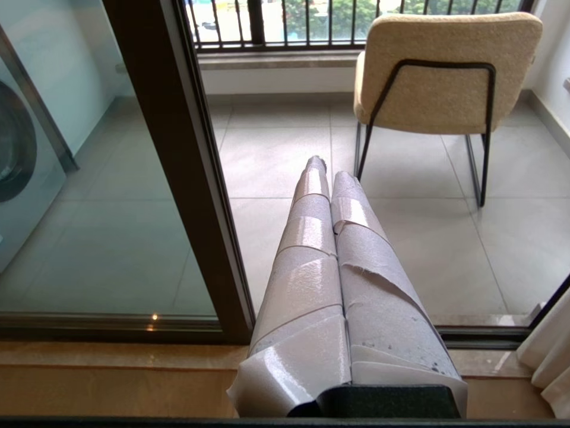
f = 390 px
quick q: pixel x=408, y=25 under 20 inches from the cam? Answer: Nope
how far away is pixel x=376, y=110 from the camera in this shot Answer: About 52.2 inches
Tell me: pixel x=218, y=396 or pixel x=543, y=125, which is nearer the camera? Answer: Pixel x=218, y=396
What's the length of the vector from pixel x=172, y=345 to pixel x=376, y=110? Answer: About 40.0 inches
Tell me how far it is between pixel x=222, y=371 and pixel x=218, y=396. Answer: About 2.7 inches
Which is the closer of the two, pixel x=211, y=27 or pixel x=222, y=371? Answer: Pixel x=222, y=371
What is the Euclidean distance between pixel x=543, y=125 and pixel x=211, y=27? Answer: About 68.5 inches
